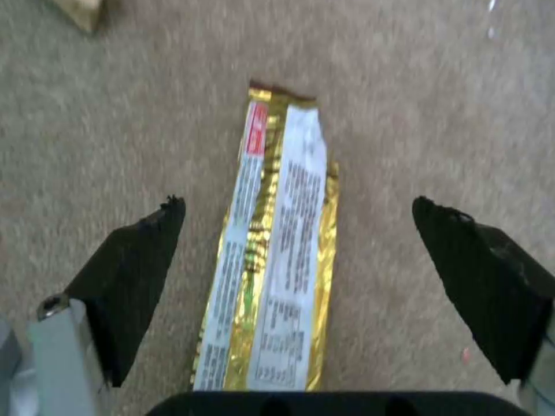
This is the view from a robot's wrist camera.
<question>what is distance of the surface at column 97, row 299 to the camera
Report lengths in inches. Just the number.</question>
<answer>2.7</answer>
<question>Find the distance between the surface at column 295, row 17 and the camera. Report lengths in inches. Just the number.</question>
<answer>9.1</answer>
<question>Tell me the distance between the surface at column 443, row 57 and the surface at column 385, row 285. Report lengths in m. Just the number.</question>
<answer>0.180</answer>
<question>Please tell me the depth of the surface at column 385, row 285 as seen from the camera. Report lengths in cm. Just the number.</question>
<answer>20.6</answer>
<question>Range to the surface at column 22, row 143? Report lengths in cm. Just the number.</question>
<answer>16.3</answer>
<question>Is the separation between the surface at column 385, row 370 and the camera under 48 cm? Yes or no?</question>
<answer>Yes.</answer>
